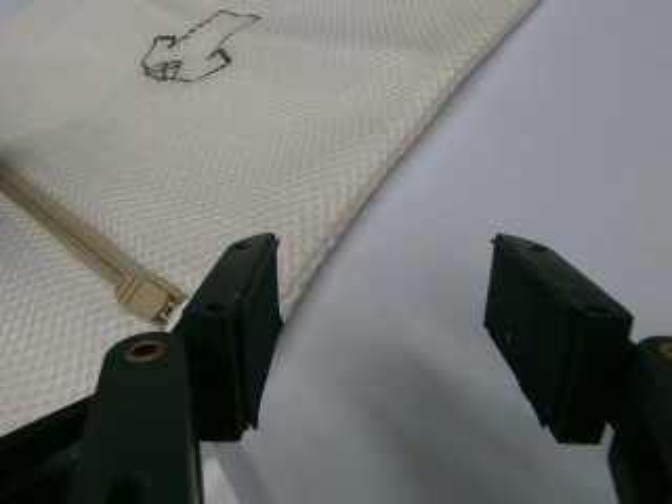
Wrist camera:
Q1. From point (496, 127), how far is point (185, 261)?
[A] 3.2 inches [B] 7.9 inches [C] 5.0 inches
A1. C

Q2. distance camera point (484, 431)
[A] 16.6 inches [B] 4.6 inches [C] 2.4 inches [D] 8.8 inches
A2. B

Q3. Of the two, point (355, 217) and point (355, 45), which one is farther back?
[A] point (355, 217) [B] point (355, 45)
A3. B

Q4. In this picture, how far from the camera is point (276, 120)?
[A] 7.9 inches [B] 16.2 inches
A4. A

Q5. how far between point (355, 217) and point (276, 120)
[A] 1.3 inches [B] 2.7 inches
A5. B

